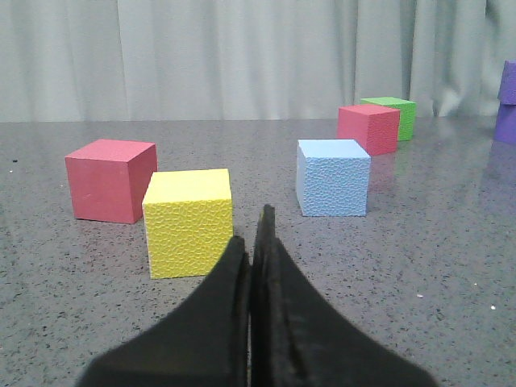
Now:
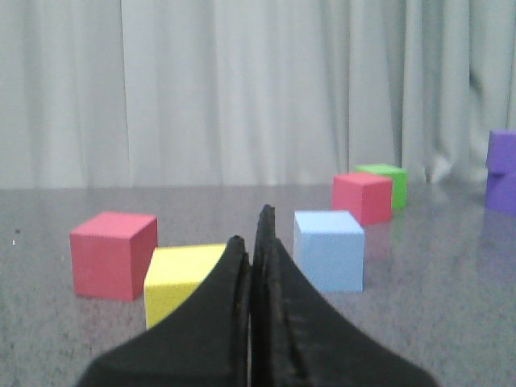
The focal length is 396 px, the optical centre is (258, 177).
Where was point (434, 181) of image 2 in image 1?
[442, 114]
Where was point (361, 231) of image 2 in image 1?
[366, 158]
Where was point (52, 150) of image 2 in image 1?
[45, 81]
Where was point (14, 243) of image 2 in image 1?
[11, 171]
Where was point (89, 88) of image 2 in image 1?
[80, 13]
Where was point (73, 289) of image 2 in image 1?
[73, 212]
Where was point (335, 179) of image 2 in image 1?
[340, 110]
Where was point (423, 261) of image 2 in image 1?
[428, 188]
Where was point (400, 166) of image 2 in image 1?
[407, 99]
